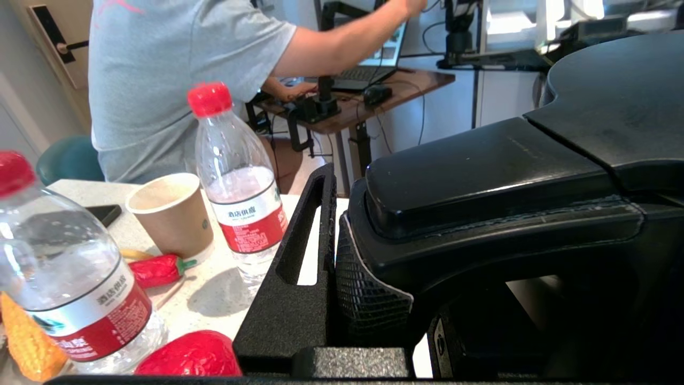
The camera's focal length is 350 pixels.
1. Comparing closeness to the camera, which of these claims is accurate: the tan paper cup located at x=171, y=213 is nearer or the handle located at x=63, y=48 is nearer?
The tan paper cup is nearer
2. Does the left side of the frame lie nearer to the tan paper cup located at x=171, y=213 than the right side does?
Yes
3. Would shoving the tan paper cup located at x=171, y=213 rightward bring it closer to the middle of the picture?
Yes
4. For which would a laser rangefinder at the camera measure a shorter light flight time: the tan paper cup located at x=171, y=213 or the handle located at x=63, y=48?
The tan paper cup
